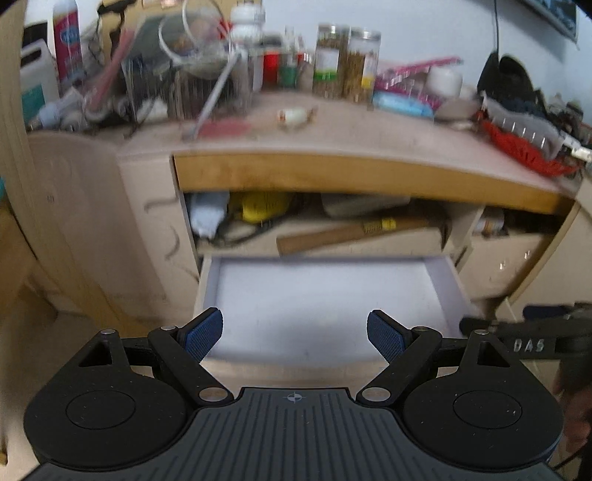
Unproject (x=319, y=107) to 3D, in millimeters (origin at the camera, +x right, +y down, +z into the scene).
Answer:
(41, -224, 395)

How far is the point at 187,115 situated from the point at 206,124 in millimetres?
39

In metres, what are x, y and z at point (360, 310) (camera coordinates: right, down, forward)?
(0.110, 0.100, 0.435)

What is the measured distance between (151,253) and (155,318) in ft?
0.677

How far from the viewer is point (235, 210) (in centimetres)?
38.3

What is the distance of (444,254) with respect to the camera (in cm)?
42.9

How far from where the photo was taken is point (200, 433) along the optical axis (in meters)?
0.046

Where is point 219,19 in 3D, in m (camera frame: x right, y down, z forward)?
(-0.138, -0.432, 0.369)

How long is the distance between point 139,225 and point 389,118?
40.8cm

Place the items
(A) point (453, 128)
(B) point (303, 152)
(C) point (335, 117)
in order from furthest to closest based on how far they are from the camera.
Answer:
(A) point (453, 128)
(C) point (335, 117)
(B) point (303, 152)

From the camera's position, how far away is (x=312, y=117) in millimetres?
352

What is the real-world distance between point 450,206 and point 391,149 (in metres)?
0.232

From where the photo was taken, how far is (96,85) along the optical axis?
245mm

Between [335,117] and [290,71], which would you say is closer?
[335,117]

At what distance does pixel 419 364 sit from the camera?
7.2cm

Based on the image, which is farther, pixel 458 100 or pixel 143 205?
pixel 458 100

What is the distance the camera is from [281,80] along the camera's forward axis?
17.64 inches

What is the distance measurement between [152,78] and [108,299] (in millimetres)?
298

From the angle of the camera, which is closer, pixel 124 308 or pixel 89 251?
pixel 89 251

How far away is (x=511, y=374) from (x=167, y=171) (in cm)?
32.2

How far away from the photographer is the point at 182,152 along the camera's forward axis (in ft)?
0.871

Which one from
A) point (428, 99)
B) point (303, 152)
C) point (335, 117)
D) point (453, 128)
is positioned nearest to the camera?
point (303, 152)

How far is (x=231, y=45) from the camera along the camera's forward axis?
1.068ft
